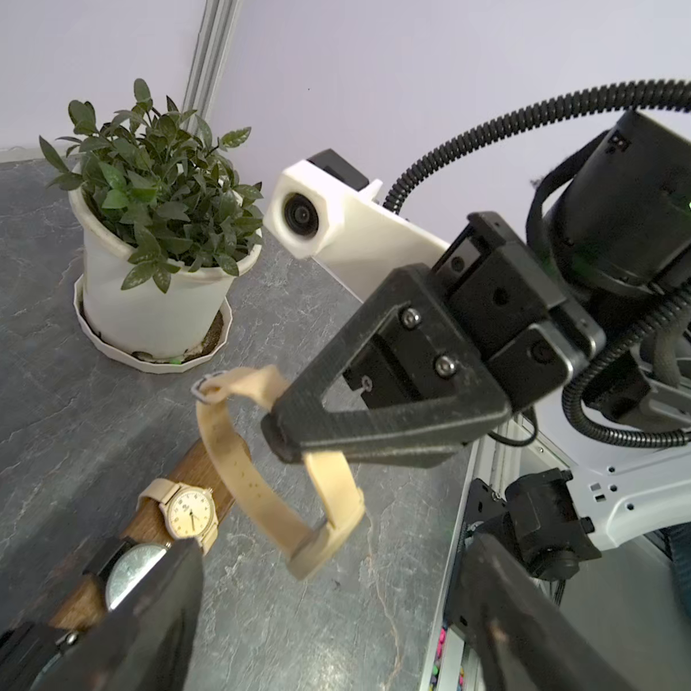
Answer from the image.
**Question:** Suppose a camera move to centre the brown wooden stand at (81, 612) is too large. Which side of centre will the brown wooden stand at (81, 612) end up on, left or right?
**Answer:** right

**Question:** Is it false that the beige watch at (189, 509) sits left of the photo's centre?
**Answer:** no

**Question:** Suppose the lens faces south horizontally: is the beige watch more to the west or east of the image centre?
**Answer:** east

